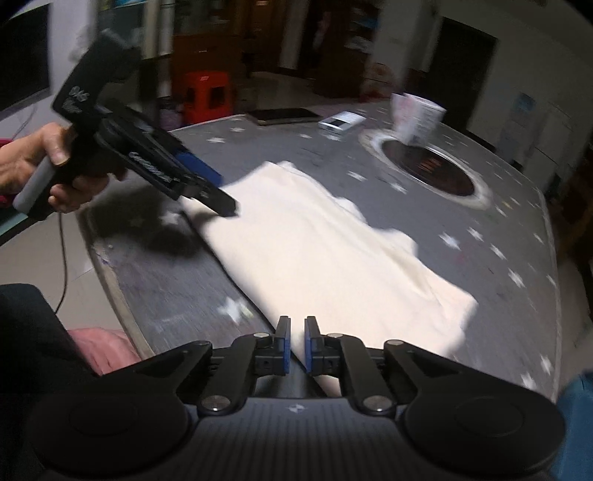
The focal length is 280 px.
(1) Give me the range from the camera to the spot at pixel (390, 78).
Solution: It's about 328.8 centimeters away.
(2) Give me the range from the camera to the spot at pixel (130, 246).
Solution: It's about 23.1 centimeters away.
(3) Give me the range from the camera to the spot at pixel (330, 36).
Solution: It's about 285.7 centimeters away.
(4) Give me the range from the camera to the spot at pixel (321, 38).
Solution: It's about 294.4 centimeters away.
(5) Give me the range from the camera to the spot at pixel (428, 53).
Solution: It's about 324.8 centimeters away.
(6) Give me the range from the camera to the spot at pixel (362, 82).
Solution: It's about 344.6 centimeters away.
